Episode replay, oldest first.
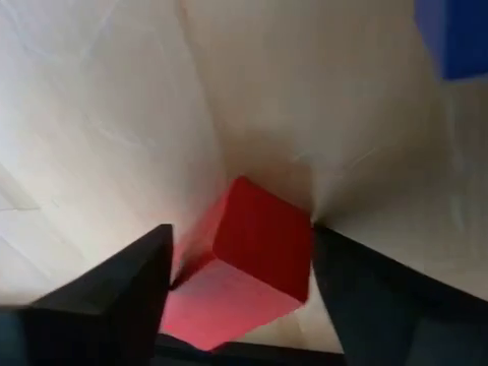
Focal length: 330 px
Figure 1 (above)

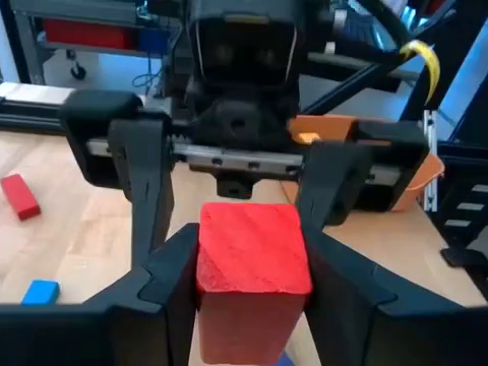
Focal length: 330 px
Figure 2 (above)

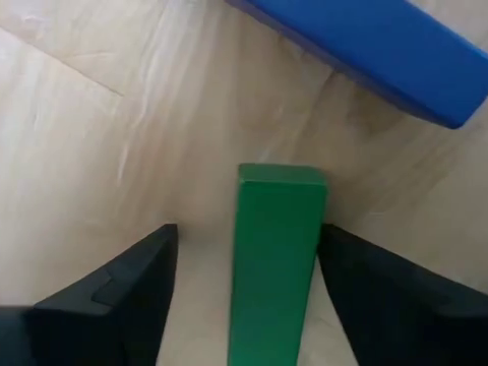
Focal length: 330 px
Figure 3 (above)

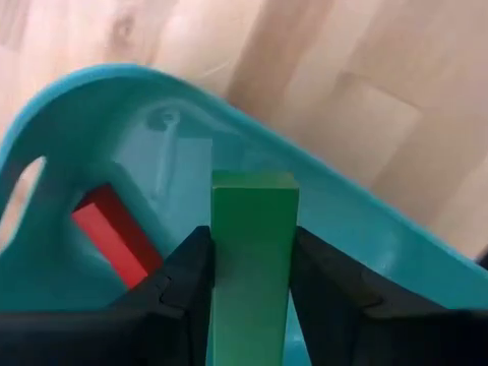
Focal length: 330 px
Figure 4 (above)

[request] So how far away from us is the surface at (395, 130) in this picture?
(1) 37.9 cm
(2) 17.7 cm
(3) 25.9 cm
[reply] (2) 17.7 cm
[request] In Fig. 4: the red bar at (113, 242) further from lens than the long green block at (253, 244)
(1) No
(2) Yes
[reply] (2) Yes
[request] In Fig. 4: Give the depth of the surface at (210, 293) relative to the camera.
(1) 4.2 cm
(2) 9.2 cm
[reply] (2) 9.2 cm
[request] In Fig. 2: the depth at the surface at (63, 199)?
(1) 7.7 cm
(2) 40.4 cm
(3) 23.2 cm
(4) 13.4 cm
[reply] (2) 40.4 cm
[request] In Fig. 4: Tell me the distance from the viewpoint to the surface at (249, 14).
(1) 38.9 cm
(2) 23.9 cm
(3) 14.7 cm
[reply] (3) 14.7 cm
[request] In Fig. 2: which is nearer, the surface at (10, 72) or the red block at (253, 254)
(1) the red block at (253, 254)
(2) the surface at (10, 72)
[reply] (1) the red block at (253, 254)
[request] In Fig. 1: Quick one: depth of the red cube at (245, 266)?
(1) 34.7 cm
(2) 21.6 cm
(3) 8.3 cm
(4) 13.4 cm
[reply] (3) 8.3 cm
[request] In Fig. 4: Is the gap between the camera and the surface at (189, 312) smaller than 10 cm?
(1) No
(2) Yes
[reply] (2) Yes
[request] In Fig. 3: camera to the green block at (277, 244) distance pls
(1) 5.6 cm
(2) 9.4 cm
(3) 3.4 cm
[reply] (2) 9.4 cm
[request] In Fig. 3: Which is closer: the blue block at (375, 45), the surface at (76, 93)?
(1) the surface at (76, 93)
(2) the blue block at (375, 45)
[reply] (2) the blue block at (375, 45)
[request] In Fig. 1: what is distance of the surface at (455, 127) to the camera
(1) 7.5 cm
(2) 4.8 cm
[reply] (1) 7.5 cm
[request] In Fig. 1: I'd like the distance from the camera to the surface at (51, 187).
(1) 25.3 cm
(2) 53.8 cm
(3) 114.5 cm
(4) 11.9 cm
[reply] (4) 11.9 cm
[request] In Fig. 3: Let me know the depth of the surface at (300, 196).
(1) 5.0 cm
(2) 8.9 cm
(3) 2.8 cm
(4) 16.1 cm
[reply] (2) 8.9 cm
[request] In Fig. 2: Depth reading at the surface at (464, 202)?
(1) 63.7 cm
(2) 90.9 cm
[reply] (1) 63.7 cm
